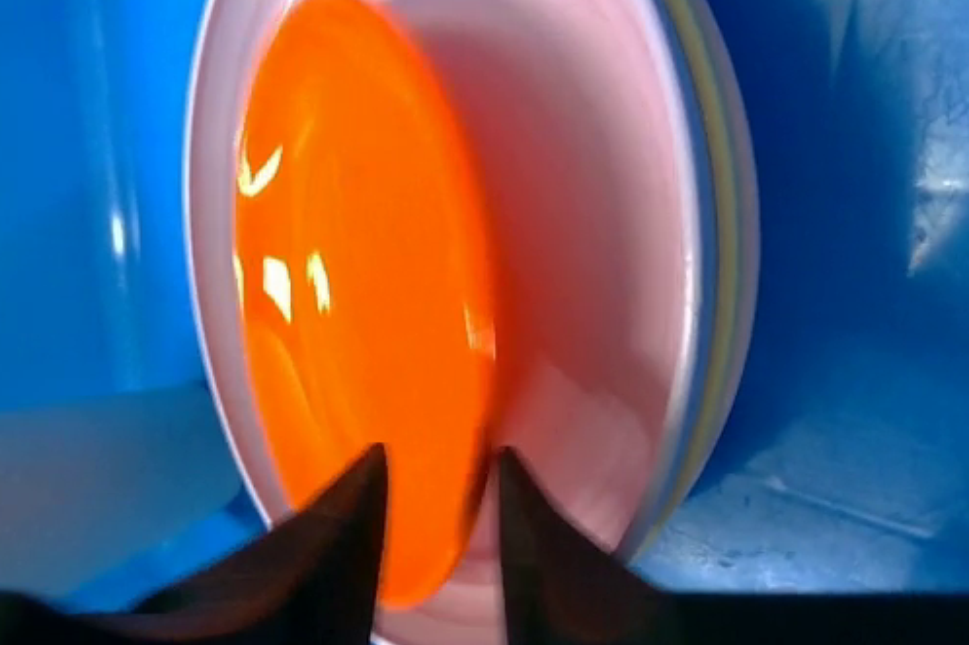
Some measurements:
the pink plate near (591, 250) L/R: right
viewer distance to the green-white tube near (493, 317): not visible
